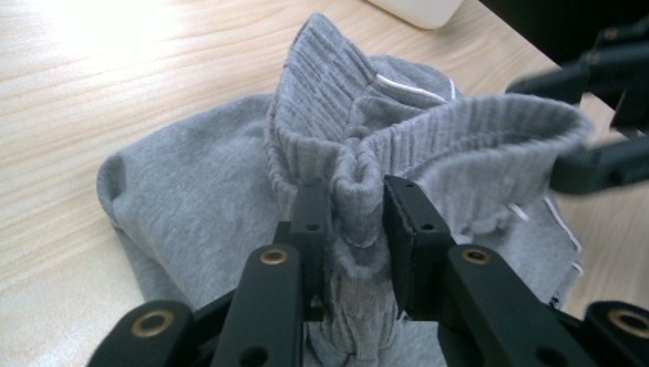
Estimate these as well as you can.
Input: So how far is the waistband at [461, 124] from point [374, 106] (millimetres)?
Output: around 46 mm
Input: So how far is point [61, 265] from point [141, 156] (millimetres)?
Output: around 55 mm
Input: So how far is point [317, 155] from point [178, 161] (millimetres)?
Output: around 77 mm
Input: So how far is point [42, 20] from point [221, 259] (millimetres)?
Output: around 191 mm
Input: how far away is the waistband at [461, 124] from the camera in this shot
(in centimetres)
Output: around 13.5 cm
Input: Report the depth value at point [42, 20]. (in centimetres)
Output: around 19.5 cm
